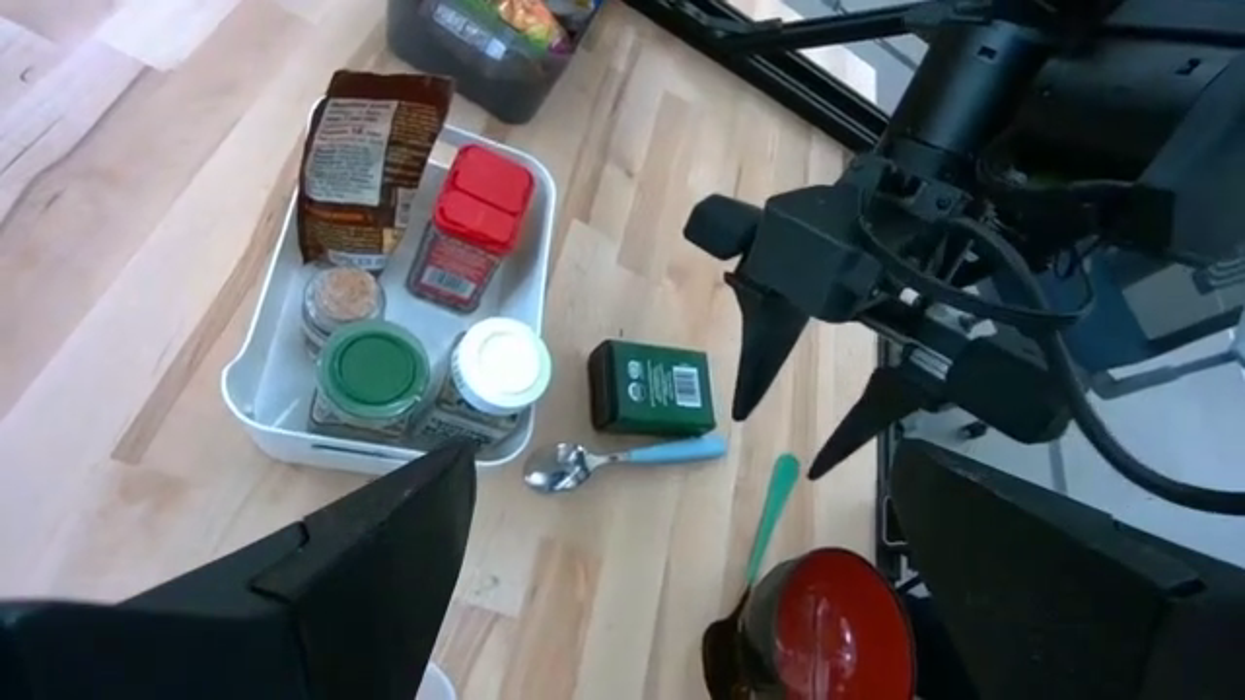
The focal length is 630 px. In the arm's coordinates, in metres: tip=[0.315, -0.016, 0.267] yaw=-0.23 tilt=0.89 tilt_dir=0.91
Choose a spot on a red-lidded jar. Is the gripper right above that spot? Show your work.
Red-lidded jar: at (473, 232)
Spot straight below the gripper: (407, 591)
Offset right in the image ≈ -0.005 m, after correcting for the viewing angle (in raw pixels, the point is right of the landing spot)
Offset up in the image ≈ 0.174 m
Image right, in the arm's axes = (cos(yaw), sin(yaw)) = (cos(-0.23), sin(-0.23)) = (0.974, -0.228)
Image up, in the arm's axes = (-sin(yaw), cos(yaw)) = (0.228, 0.974)
Move = offset right × image right + offset up × image up = -0.005 × (0.974, -0.228) + 0.174 × (0.228, 0.974) = (0.035, 0.171) m
Target = tip + move = (0.315, -0.016) + (0.035, 0.171) = (0.350, 0.155) m
Length of the move = √(0.035² + 0.171²) = 0.175 m
Lined up (within 0.02 m)? 0.175 ≥ 0.02, so no
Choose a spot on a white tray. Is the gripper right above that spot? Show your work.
White tray: at (269, 372)
Spot straight below the gripper: (407, 591)
Offset right in the image ≈ -0.089 m
Offset up in the image ≈ 0.109 m
Image right, in the arm's axes = (cos(yaw), sin(yaw)) = (cos(-0.23), sin(-0.23)) = (0.974, -0.228)
Image up, in the arm's axes = (-sin(yaw), cos(yaw)) = (0.228, 0.974)
Move = offset right × image right + offset up × image up = -0.089 × (0.974, -0.228) + 0.109 × (0.228, 0.974) = (-0.062, 0.126) m
Target = tip + move = (0.315, -0.016) + (-0.062, 0.126) = (0.253, 0.110) m
Length of the move = √((-0.062)² + 0.126²) = 0.140 m
Lined up (within 0.02 m)? 0.140 ≥ 0.02, so no
